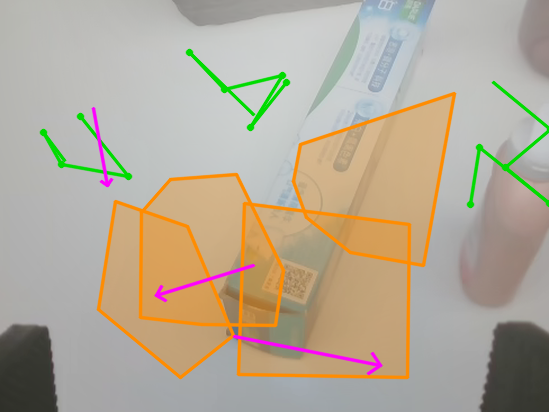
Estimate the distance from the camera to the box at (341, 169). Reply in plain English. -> The estimated depth of the box at (341, 169) from the camera is 35.0 cm.
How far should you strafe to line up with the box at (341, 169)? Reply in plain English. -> The side offset from the fingertips to the box at (341, 169) works out to 4.3 cm right.
